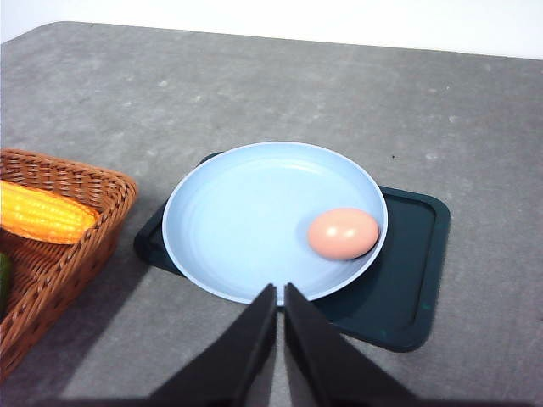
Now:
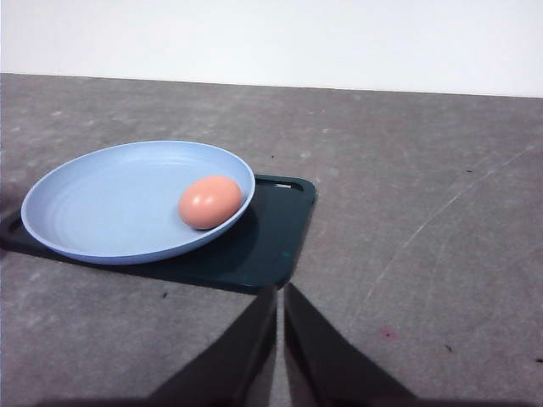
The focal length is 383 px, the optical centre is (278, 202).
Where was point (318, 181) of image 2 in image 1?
[449, 197]
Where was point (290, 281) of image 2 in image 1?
[430, 338]
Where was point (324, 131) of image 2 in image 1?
[451, 119]
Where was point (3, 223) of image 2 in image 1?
[143, 231]
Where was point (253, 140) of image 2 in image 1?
[369, 130]
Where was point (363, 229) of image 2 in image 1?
[507, 274]
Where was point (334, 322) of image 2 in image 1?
[482, 399]
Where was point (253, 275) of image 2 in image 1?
[391, 330]
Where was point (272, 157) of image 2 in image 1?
[393, 157]
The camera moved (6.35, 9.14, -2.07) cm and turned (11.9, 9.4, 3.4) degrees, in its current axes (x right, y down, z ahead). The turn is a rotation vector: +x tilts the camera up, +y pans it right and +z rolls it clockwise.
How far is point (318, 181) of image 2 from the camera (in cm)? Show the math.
Match in image 1: (449, 197)
Lens distortion: small
Corrected for the turn = (449, 197) rotated by (-11.9, -9.4, -3.4) degrees = (382, 268)
Shift in y = 268 - 181 = 87 px
Pixels from centre = 268 - 202 = 66 px
Depth = (focal length * move down - pixels from centre * move ahead) / shift = (383 * 9.14 - 66 * (-2.07)) / 87 = (3500.62 - (-136.62)) / 87 = 3637.24 / 87 = 41.8 cm
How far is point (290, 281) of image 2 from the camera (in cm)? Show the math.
Match in image 1: (430, 338)
Lens distortion: small
Corrected for the turn = (430, 338) rotated by (-11.9, -9.4, -3.4) degrees = (382, 417)
Shift in y = 417 - 281 = 136 px
Pixels from centre = 417 - 202 = 215 px
Depth = (focal length * move down - pixels from centre * move ahead) / shift = (383 * 9.14 - 215 * (-2.07)) / 136 = (3500.62 - (-445.05)) / 136 = 3945.67 / 136 = 29.0 cm
